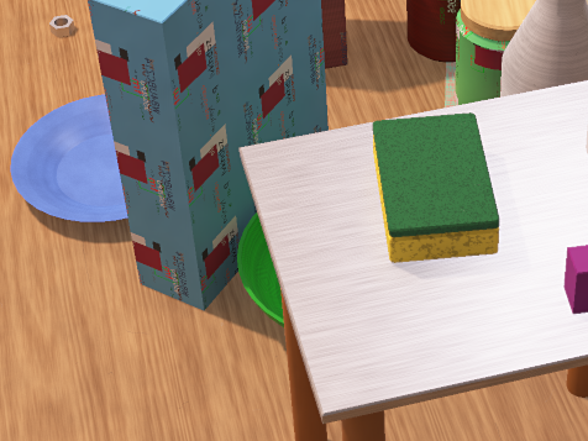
**Question:** I want to know how far the spot at (78, 166) is from the sponge near (435, 188). Give it in inches. Answer in JSON.
**Answer:** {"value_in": 20.9}

**Question:** I want to know how far the spot at (462, 92) is from the spot at (513, 184). Give it in inches. Answer in JSON.
**Answer:** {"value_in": 17.3}

**Question:** I want to know how far the spot at (425, 42) is from the spot at (272, 130). Give it in inches. Answer in JSON.
**Answer:** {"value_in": 9.6}

